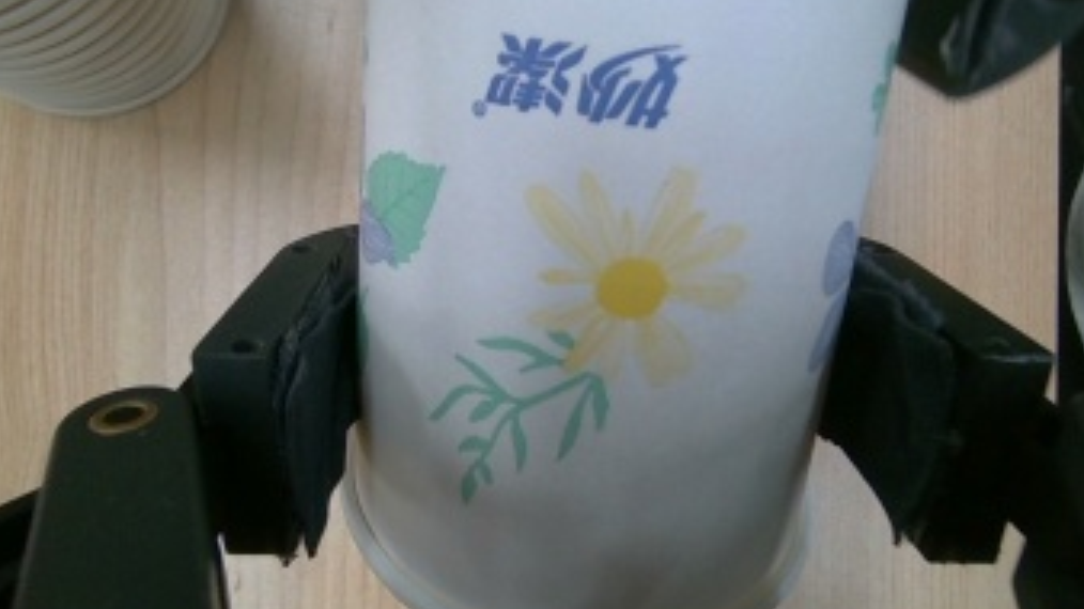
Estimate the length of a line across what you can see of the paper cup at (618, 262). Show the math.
Physical size: about 4.6 cm
Opposite edges: (360, 252), (847, 271)
Size in the image = sqrt((847 - 360)^2 + (271 - 252)^2) = 487 px
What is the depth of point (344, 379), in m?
0.076
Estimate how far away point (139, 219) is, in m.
0.182
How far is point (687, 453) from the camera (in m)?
0.062
